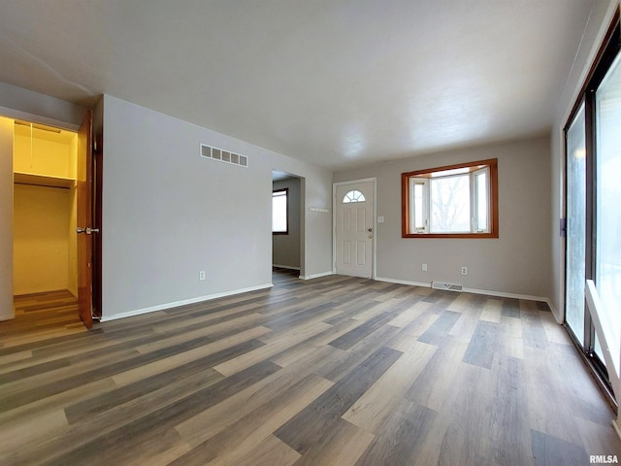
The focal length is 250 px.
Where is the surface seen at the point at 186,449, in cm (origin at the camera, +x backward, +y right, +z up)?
(-113, -55, -96)

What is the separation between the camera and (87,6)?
5.37 ft

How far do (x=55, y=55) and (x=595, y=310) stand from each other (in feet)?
14.6

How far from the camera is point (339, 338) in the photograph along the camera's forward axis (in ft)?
7.73

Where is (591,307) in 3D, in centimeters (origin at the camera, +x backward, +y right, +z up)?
(-175, 193, -51)

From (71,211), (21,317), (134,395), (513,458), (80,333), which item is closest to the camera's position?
(513,458)

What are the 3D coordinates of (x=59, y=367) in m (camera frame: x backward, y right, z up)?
(-1.83, -1.80, -0.96)

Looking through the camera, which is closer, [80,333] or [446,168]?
[80,333]

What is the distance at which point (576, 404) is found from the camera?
1443 mm

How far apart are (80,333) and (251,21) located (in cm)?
308

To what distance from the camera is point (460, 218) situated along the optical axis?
4.50 meters

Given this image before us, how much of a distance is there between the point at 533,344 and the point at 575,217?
1258mm

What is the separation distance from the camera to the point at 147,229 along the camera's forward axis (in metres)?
3.06

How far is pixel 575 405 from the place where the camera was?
143cm

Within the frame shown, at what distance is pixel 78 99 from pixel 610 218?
15.9 ft

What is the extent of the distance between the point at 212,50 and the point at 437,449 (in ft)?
9.53

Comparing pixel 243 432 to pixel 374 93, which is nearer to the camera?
pixel 243 432

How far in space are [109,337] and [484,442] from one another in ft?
9.48

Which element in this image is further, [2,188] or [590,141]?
[2,188]

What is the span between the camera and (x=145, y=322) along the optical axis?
2.71 metres

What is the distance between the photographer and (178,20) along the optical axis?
68.4 inches

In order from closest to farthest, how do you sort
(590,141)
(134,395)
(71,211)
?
(134,395) < (590,141) < (71,211)

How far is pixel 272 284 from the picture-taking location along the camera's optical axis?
462cm
